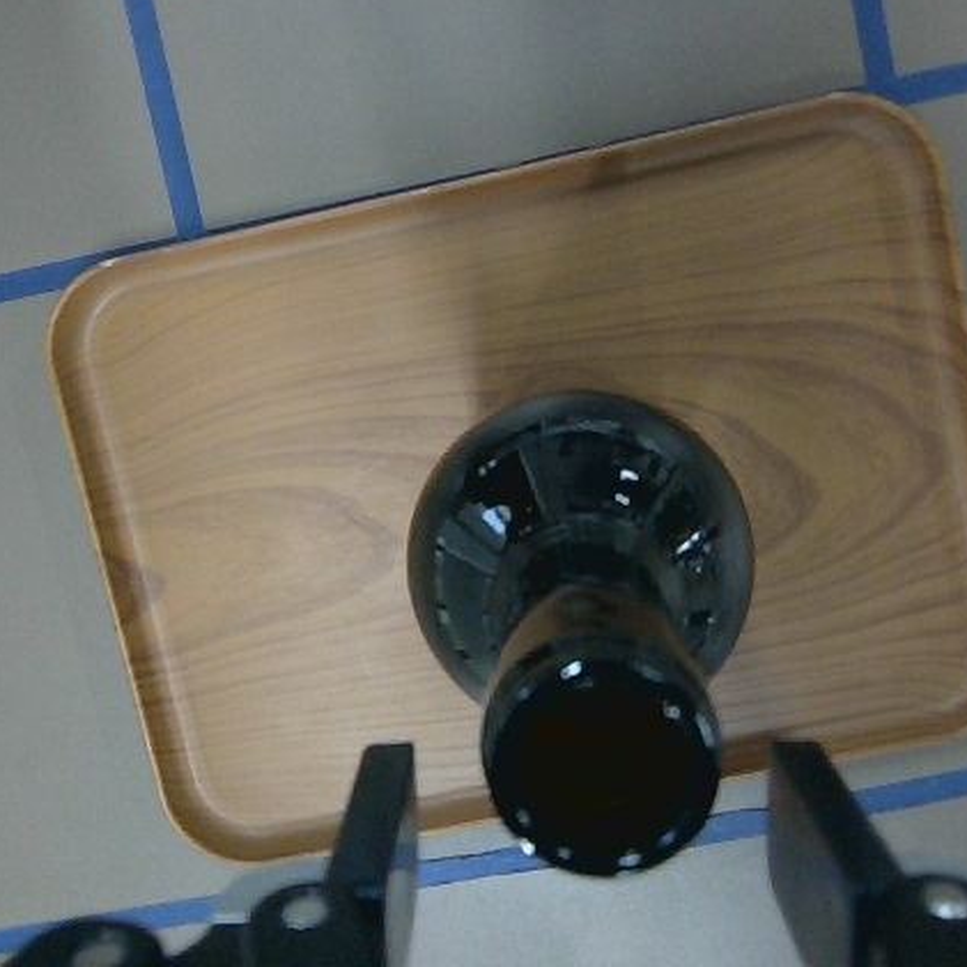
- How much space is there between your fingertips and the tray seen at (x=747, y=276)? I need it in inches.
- 9.4 inches away.
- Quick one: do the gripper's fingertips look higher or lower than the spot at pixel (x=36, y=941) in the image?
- In the image, the gripper's fingertips appear higher than the spot at pixel (x=36, y=941).
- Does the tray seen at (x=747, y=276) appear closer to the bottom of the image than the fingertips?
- No.
